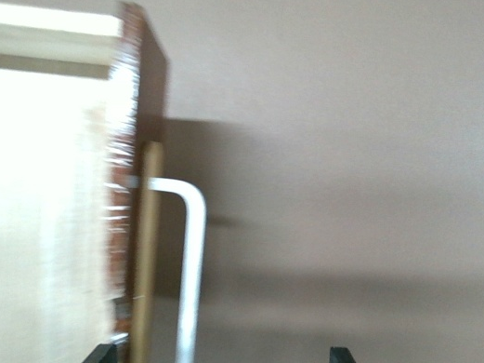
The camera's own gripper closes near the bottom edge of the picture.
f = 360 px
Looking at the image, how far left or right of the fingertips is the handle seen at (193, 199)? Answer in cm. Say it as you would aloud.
two centimetres to the left

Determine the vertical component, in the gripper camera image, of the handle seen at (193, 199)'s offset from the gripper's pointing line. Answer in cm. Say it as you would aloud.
seven centimetres up

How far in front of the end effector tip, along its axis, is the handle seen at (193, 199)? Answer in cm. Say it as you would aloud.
six centimetres

